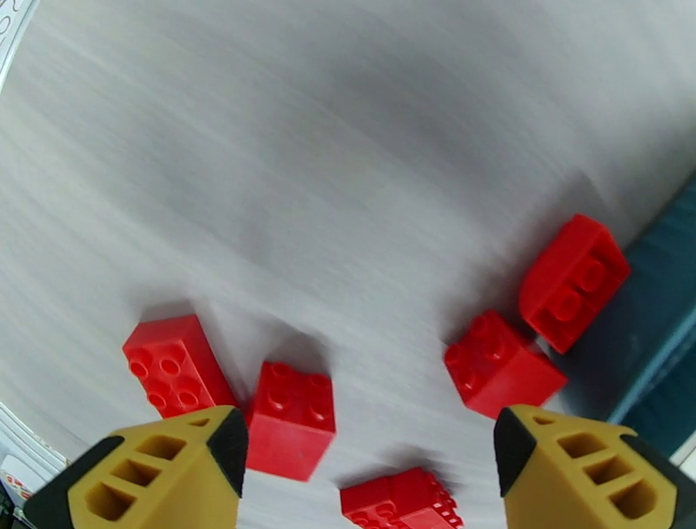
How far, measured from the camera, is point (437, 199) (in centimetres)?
12.7

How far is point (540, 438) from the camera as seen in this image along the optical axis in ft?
0.220

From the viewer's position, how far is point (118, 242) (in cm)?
11.8

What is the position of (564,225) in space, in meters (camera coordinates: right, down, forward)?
(0.086, -0.013, 0.135)

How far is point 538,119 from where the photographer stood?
12.0cm

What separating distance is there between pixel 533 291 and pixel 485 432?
0.098 m

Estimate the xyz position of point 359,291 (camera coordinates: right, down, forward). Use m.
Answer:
(0.000, 0.013, 0.137)

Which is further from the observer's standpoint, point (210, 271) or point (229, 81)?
point (210, 271)

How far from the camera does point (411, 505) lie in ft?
0.522

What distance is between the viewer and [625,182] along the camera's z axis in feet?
0.435

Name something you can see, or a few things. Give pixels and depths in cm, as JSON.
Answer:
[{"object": "red lego", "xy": [401, 500], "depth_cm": 16.4}]

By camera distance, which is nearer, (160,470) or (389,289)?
(160,470)

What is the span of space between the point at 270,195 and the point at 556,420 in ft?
0.362

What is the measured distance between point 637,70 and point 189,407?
248 mm

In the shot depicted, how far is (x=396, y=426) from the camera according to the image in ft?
0.545

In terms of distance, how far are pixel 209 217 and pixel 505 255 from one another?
0.371 ft

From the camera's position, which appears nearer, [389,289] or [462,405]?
[389,289]

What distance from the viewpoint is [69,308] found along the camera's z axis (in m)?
0.124
